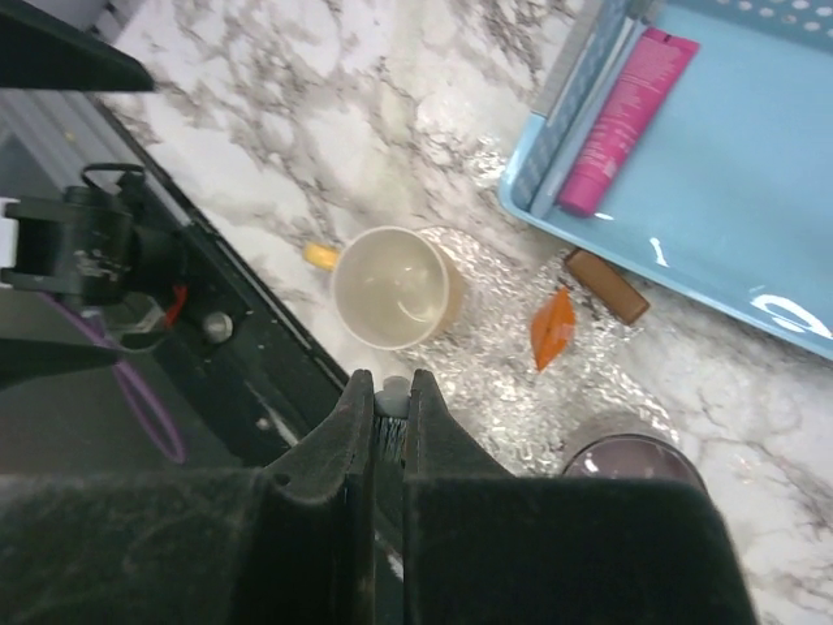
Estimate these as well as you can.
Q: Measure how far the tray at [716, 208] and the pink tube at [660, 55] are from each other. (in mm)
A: approx 121mm
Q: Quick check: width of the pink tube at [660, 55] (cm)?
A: About 3.3cm across.
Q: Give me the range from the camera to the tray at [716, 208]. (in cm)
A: Looks like 37.3cm.
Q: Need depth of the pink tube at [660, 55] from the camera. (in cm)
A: About 37.3cm from the camera.
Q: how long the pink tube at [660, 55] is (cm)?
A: About 15.2cm, I think.
